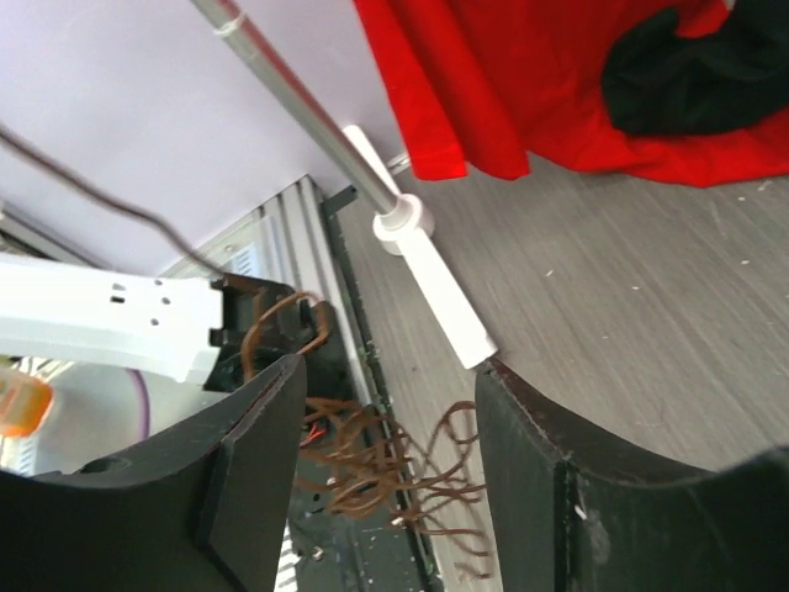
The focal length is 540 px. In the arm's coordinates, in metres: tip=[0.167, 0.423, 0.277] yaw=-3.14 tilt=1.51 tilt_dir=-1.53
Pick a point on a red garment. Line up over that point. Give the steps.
Red garment: pixel (518, 48)
Going straight down, the gripper lands at: (578, 544)
Offset right in the picture: about 0.048 m (measured in the arm's xy plane; from this camera angle, the point appears left of the landing spot)
Offset up in the picture: about 0.278 m
Picture right, in the arm's axes = (cos(yaw), sin(yaw)) = (cos(-3.14), sin(-3.14)) = (-1.000, -0.002)
Picture up, in the arm's axes = (-sin(yaw), cos(yaw)) = (0.002, -1.000)
Move = offset right * picture right + offset up * picture up = 0.048 * (-1.000, -0.002) + 0.278 * (0.002, -1.000) = (-0.047, -0.278) m
Target = tip + move = (0.167, 0.423) + (-0.047, -0.278) = (0.120, 0.145) m
Distance to move = sqrt((-0.047)^2 + (-0.278)^2) = 0.282 m
Lined up to begin with (within 0.02 m)? 0.282 >= 0.02, so no
